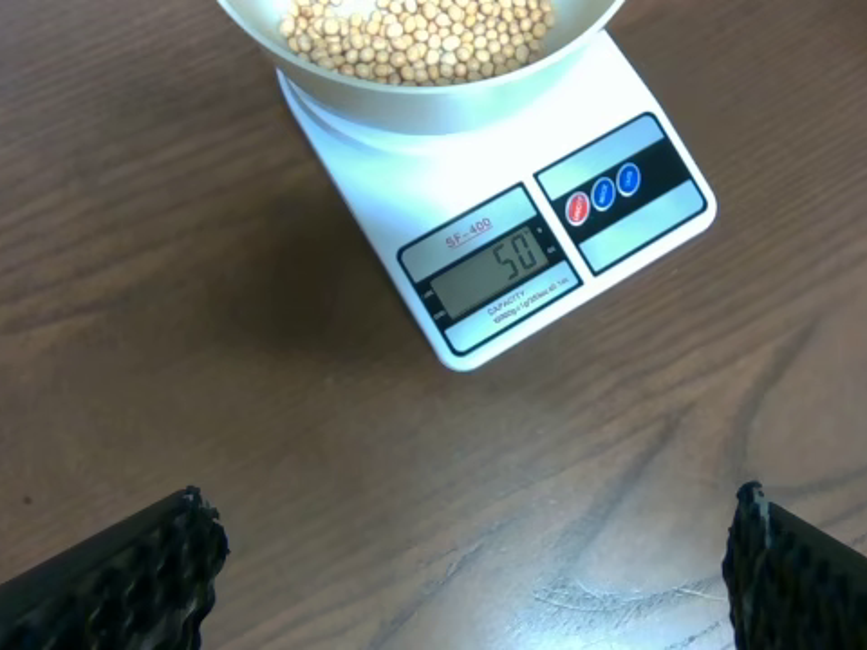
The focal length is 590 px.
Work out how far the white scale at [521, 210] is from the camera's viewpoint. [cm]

27.1 cm.

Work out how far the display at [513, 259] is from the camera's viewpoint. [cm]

26.9 cm.

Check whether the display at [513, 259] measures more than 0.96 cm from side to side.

Yes.

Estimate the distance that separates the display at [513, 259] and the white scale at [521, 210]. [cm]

2.3 cm.

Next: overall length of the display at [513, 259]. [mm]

52 mm.

